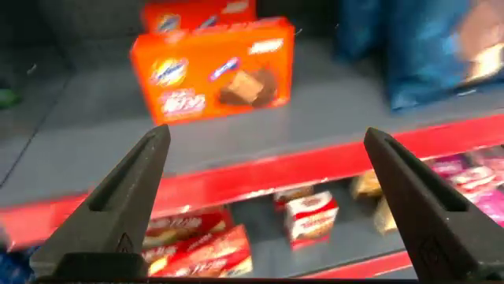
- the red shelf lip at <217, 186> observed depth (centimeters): 29
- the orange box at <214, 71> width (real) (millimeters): 106
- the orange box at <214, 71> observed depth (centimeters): 30
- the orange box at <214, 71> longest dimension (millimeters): 179
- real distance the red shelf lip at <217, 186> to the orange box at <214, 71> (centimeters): 13
